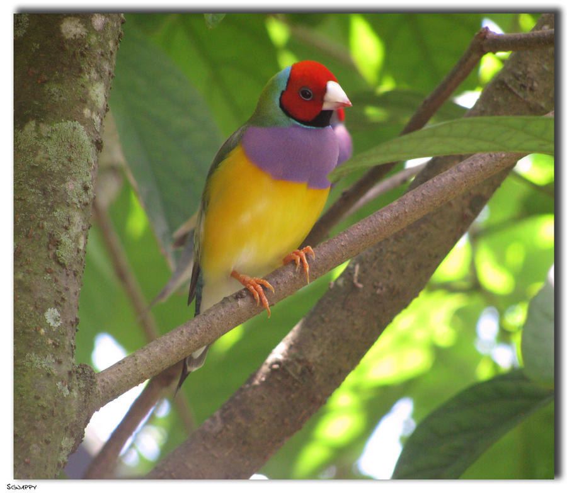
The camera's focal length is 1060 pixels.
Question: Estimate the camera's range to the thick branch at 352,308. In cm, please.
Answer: 44.4cm

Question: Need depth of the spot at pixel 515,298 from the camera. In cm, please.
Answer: 51.8cm

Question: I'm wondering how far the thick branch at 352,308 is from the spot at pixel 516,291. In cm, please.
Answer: 11.5cm

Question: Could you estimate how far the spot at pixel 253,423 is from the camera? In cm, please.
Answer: 43.0cm

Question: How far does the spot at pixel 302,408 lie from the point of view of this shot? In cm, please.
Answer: 43.5cm

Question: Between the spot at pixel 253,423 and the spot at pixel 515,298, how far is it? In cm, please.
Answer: 16.1cm

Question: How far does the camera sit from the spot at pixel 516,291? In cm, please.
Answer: 52.1cm

